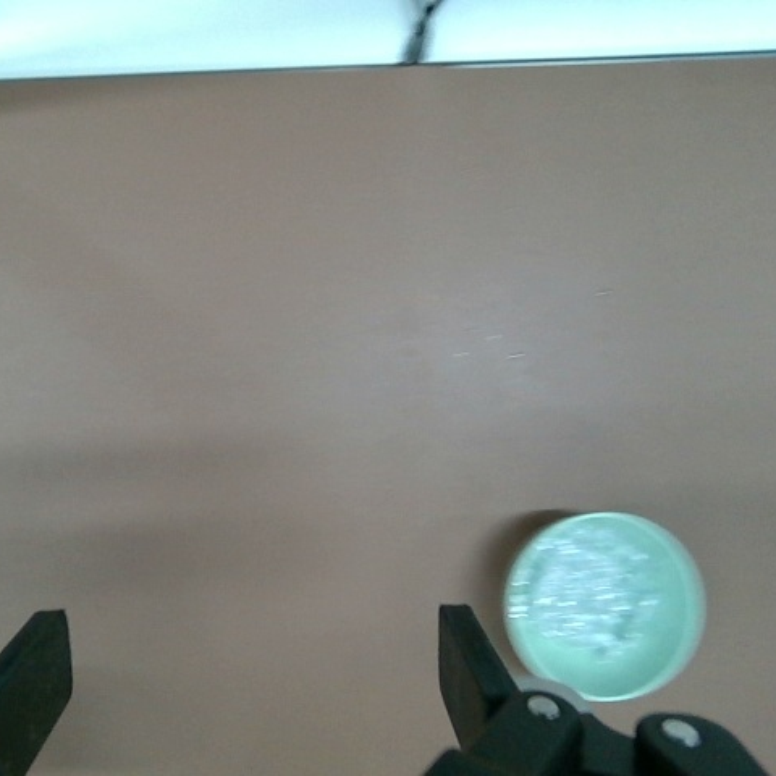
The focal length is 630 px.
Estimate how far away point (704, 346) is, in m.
0.502
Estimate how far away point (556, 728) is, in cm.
9.8
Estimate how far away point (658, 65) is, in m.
0.506
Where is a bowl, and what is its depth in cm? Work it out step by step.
Pixel: (605, 605)
Opposite edges: (604, 513), (604, 700)
Apparent size = 700 - 513 = 187 px
Real size ≈ 13.5 cm
Distance from the camera = focal length · real size / apparent size = 630 · 13.5 / 187 = 45.5 cm
